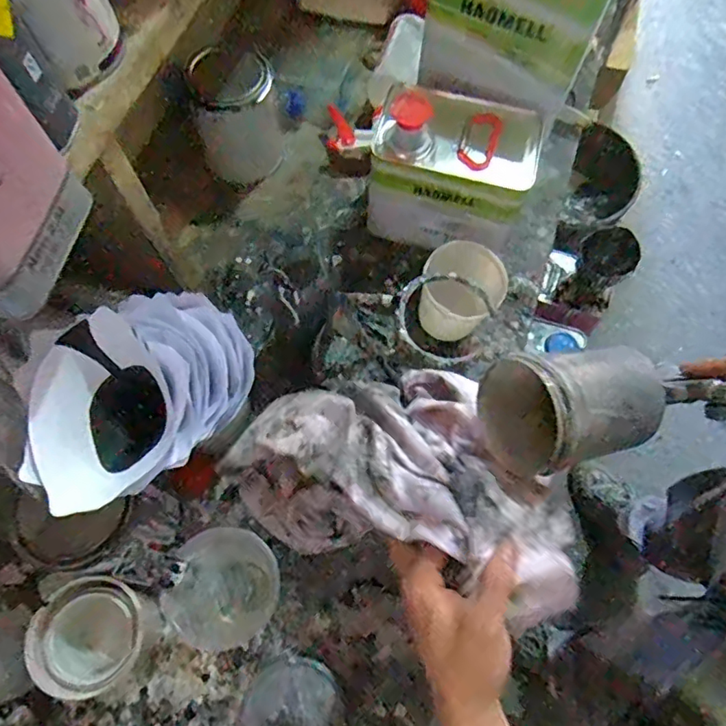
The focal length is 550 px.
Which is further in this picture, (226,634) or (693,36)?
(693,36)

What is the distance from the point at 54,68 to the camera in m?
0.394

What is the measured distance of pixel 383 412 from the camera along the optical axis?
495 mm

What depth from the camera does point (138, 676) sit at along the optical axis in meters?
0.519

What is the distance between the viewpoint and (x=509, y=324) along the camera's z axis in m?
0.682

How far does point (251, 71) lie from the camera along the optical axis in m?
0.678

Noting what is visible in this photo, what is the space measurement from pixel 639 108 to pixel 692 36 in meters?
0.335

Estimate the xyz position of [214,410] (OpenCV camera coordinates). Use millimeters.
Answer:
(-123, 39, 453)

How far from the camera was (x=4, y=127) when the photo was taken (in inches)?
12.57

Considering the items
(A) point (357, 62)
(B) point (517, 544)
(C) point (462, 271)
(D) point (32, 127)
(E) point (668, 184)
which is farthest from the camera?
(E) point (668, 184)

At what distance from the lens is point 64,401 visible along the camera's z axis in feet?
1.393

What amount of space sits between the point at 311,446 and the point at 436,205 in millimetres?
317

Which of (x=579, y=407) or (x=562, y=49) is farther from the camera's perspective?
(x=562, y=49)

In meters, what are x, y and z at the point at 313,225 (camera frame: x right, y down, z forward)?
(-0.065, -0.179, 0.712)

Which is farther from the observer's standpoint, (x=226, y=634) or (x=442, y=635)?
(x=226, y=634)

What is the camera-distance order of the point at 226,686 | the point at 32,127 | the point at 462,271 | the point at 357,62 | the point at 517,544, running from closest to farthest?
the point at 32,127 → the point at 517,544 → the point at 226,686 → the point at 462,271 → the point at 357,62

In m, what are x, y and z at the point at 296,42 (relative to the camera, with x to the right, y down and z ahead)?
(-0.090, -0.433, 0.739)

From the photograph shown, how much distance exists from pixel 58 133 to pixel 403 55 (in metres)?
0.533

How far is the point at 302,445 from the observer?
1.576ft

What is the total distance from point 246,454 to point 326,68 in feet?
1.860

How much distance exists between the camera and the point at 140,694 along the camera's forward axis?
51.5 centimetres

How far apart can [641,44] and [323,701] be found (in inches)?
76.17

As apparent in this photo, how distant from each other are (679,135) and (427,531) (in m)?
1.748
